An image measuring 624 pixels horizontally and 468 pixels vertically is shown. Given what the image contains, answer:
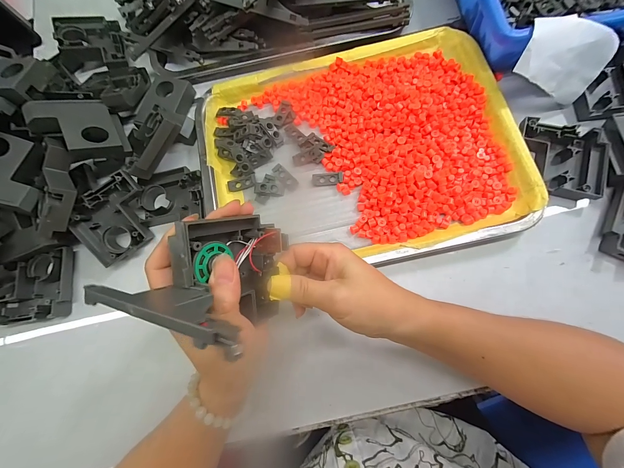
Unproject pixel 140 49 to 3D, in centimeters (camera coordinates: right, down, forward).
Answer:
(-21.0, -22.6, 32.9)

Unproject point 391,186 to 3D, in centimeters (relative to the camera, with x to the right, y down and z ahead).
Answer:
(8.6, -5.1, 28.9)

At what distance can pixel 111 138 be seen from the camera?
0.980 feet

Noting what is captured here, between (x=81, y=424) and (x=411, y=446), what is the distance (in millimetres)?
341

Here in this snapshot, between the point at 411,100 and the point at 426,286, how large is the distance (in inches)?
8.14

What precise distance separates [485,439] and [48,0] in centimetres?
87.9

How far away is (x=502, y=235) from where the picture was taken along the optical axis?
0.864 ft

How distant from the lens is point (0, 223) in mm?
279

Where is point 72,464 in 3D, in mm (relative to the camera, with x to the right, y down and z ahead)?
(-252, 242, 281)

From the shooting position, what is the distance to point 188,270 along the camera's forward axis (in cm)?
15.5

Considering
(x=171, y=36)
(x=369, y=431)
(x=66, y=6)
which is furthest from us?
(x=66, y=6)

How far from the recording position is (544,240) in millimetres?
284

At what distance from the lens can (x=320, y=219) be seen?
30.1cm

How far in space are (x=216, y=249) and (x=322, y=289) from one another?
0.256 ft

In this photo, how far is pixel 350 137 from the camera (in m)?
0.31

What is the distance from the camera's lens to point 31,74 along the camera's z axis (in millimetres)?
287

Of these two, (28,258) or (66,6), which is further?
(66,6)

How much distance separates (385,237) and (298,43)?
10.76 inches

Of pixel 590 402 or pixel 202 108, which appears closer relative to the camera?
pixel 590 402

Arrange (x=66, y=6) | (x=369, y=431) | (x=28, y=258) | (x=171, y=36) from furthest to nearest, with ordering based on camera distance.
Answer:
(x=66, y=6)
(x=171, y=36)
(x=28, y=258)
(x=369, y=431)

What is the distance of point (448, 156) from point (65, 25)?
518 millimetres

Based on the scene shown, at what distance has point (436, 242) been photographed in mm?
269

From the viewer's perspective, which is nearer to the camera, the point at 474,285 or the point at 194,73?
the point at 474,285
